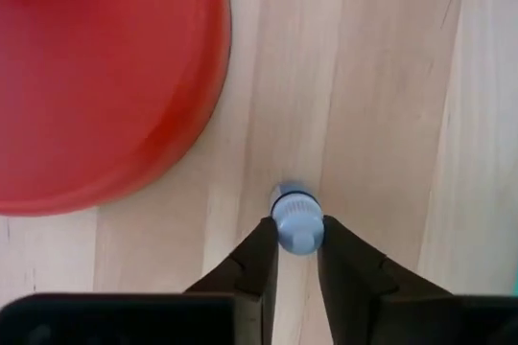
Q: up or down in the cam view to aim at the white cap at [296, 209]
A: Shift up, then it points at the white cap at [296, 209].
